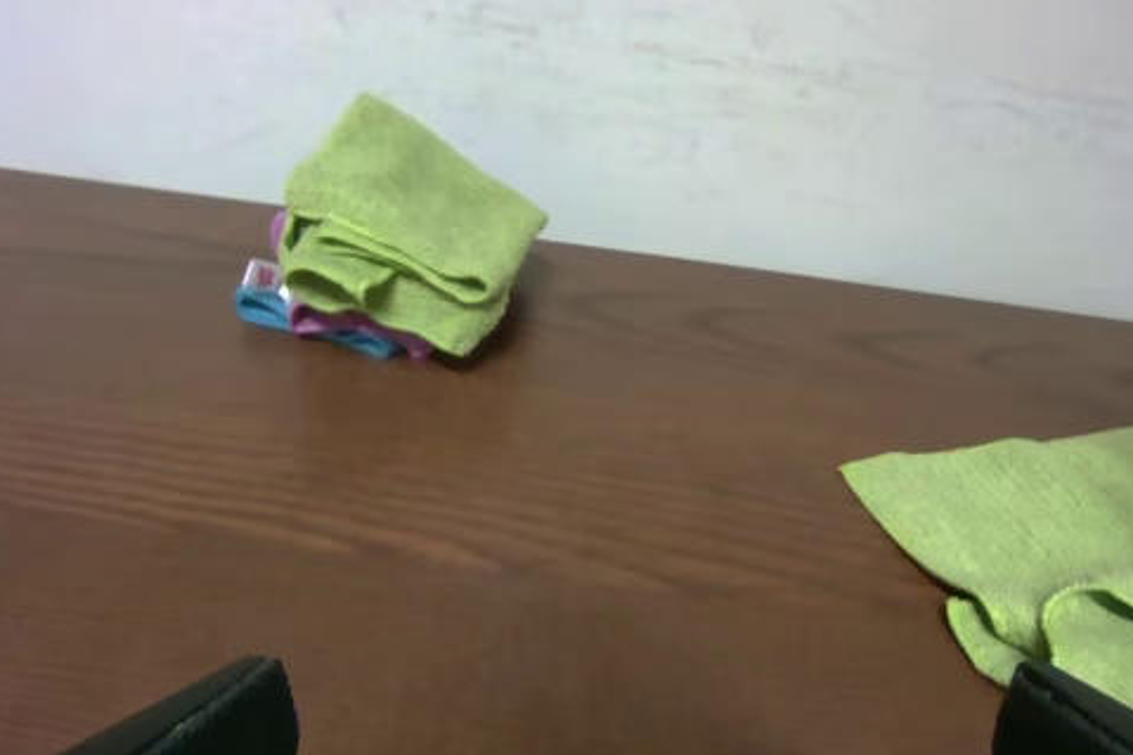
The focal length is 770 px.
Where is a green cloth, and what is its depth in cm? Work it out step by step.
Pixel: (410, 233)
Endpoints: (297, 170), (506, 309)
Size in the image = √((506 − 297)² + (309 − 170)²) = 251 px
Actual size ≈ 13.3 cm
Distance = focal length × actual size / size in the image = 770 × 13.3 / 251 = 40.8 cm
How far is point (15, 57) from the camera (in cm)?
55.8
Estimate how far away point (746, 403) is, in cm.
45.3
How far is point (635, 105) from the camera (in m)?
0.57
